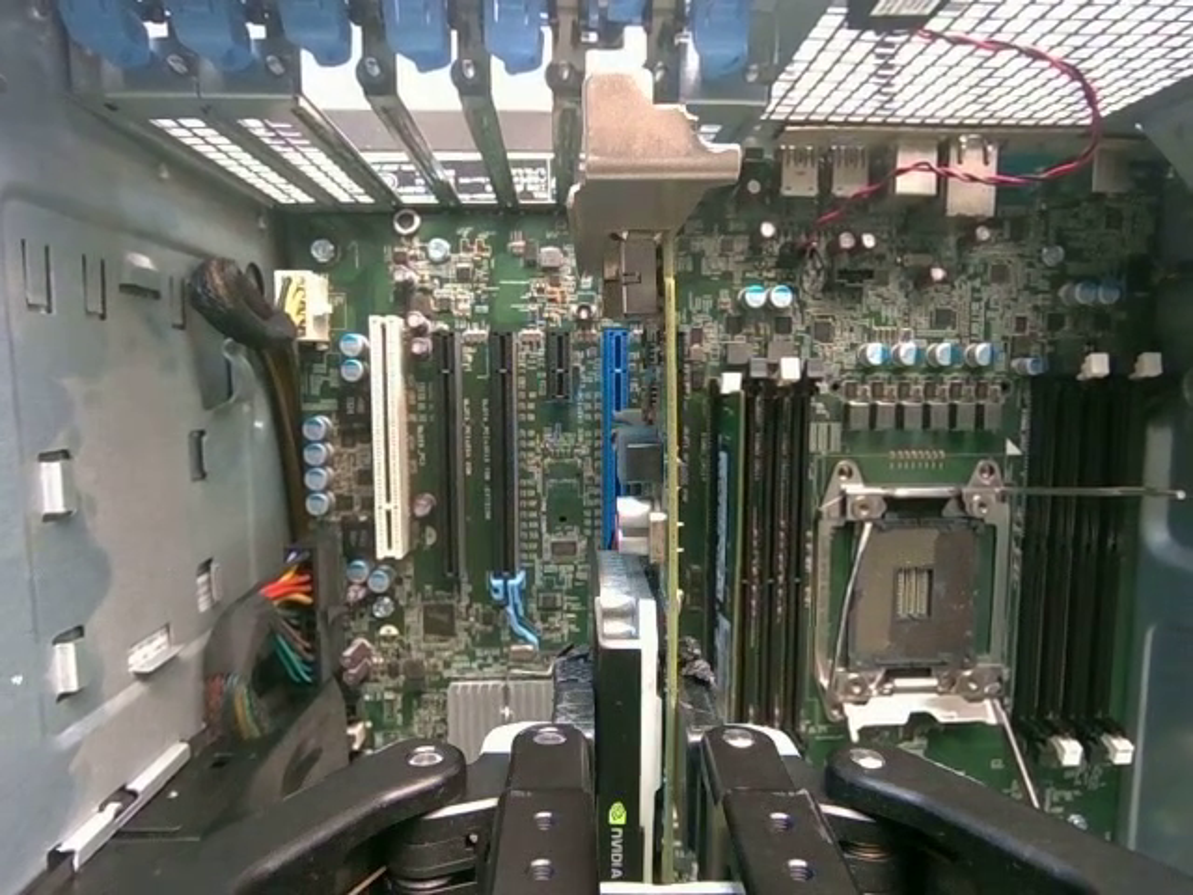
Would the open processor socket make it through a 0.04 m-wide passage?
A. No B. Yes
Answer:
A. No
Judging from the image, how far is the motherboard @ (x=468, y=468) from the open processor socket @ (x=912, y=595)?
A. 0.36 m B. 0.18 m
Answer:
B. 0.18 m
Depth to the open processor socket, please.
A. 0.43 m B. 0.65 m C. 0.28 m
Answer:
C. 0.28 m
